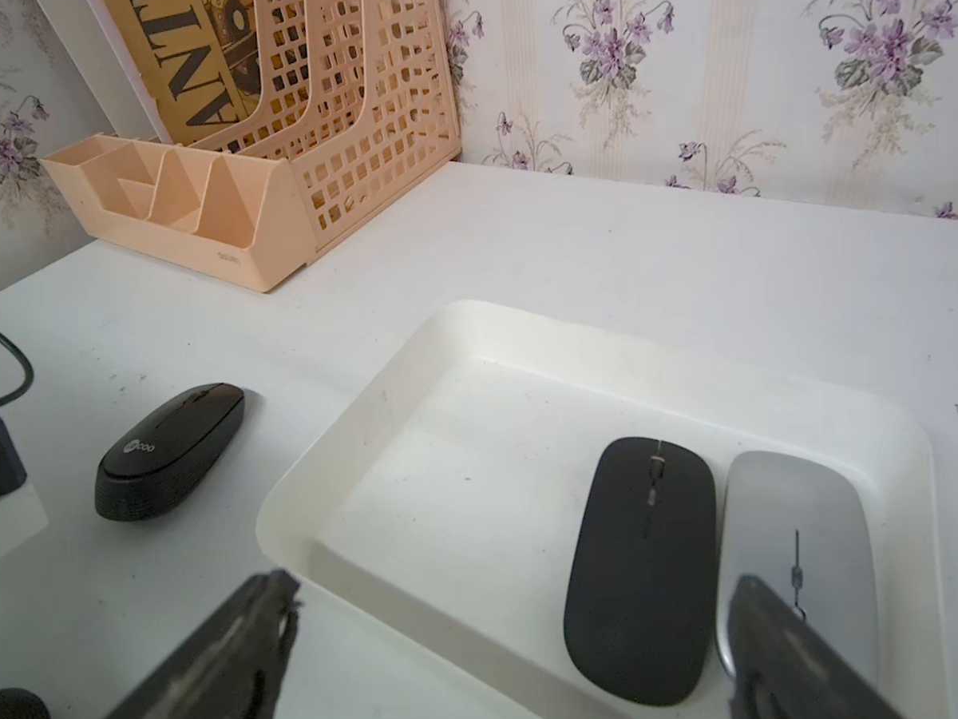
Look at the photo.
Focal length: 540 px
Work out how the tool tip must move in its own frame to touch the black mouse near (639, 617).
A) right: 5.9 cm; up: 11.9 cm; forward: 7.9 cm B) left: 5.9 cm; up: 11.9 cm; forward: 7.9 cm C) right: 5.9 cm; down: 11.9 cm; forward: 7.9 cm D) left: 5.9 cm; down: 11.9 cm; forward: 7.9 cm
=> C
